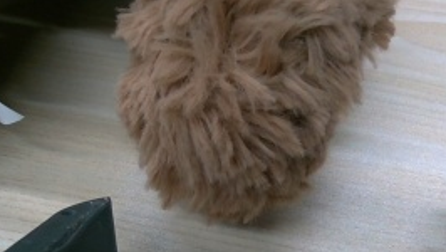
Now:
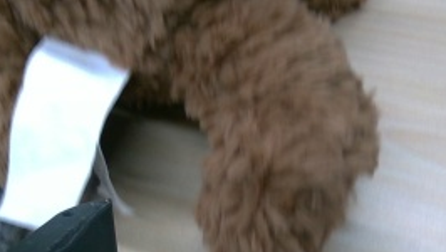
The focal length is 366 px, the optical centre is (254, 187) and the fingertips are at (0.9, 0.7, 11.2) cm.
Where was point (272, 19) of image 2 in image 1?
out of view
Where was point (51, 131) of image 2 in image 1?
out of view
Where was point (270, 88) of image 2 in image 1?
out of view
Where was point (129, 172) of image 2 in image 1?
[35, 93]
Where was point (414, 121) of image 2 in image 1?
[420, 12]
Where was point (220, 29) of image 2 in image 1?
out of view
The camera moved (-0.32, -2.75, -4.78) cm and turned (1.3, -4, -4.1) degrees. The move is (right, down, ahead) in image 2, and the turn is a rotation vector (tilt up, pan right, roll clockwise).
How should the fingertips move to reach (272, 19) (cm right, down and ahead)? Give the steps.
Same point in image 1: out of view, so can't triangulate
Depth ≈ 14.7 cm
Right of the camera = (x - centre x) · depth / focal length = (272 - 254) · 14.7 / 366 = 0.7 cm
Down from the camera = (y - centre y) · depth / focal length = (19 - 187) · 14.7 / 366 = -6.7 cm
Offset = (right, down, depth) - fingertips = (0.7, -6.7, 14.7) - (0.9, 0.7, 11.2) = (-0.2, -7.4, 3.5) cm
Between the fingers? no
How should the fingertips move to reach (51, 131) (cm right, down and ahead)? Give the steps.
Same point in image 1: out of view, so can't triangulate
Depth ≈ 14.0 cm
Right of the camera = (x - centre x) · depth / focal length = (51 - 254) · 14.0 / 366 = -7.8 cm
Down from the camera = (y - centre y) · depth / focal length = (131 - 187) · 14.0 / 366 = -2.1 cm
Offset = (right, down, depth) - fingertips = (-7.8, -2.1, 14.0) - (0.9, 0.7, 11.2) = (-8.7, -2.8, 2.8) cm
Between the fingers? no
